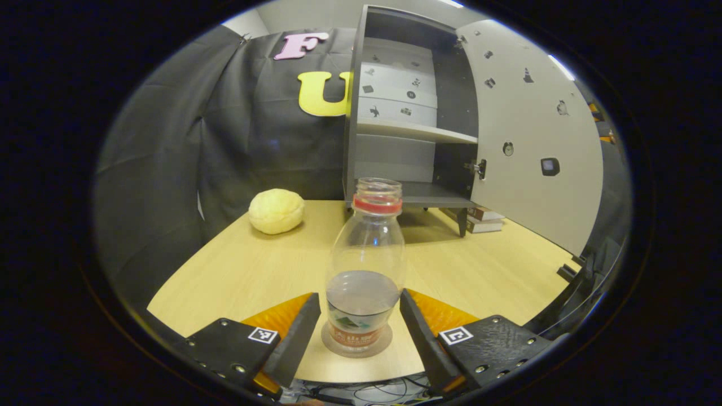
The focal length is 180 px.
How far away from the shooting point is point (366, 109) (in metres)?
0.61

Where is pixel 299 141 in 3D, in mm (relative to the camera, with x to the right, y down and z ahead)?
(-272, -323, 728)

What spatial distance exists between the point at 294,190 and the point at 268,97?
0.55 meters

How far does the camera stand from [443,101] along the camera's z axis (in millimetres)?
564

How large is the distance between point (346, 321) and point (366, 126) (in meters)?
0.43

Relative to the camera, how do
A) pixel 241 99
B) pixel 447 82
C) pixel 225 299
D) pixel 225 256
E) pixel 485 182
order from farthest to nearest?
pixel 241 99
pixel 447 82
pixel 485 182
pixel 225 256
pixel 225 299

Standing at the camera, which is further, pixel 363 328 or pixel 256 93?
pixel 256 93

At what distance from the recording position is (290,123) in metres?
0.69

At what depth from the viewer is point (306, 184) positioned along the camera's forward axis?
0.81m

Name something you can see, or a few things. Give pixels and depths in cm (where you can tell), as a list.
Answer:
- wooden table (249,270): 30.9 cm
- round coaster (360,352)

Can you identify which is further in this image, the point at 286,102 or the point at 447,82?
the point at 286,102

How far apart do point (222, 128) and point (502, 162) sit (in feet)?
3.63

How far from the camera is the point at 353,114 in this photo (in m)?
0.34

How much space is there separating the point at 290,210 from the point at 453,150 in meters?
0.57

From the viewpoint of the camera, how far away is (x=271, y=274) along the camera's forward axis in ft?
1.03

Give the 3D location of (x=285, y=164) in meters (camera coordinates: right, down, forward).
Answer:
(-0.346, -0.210, 0.756)

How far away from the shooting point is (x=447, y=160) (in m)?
0.59

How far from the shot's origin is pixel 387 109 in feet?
2.02
